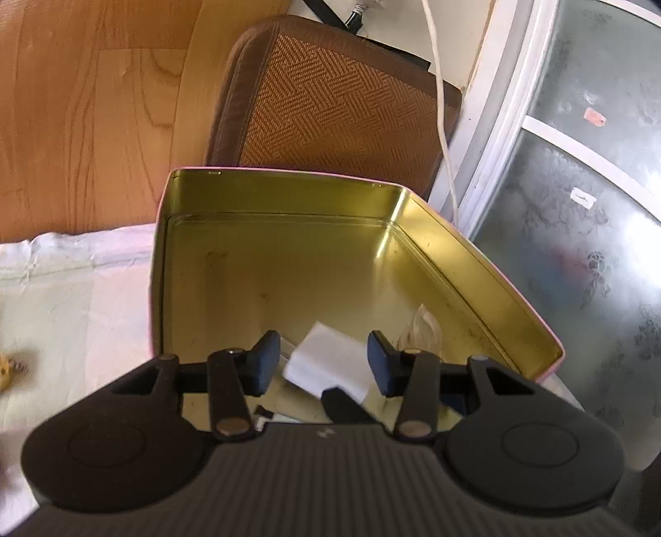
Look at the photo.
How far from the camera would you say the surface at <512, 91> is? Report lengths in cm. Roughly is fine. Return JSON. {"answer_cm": 35}
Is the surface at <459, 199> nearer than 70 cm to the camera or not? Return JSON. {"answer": true}
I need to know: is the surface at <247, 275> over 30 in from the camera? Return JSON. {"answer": false}
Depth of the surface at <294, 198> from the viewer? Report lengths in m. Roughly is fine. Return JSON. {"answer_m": 0.36}
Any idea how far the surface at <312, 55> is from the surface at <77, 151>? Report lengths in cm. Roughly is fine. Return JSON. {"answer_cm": 26}
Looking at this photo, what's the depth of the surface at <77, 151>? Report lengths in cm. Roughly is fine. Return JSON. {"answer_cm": 22}
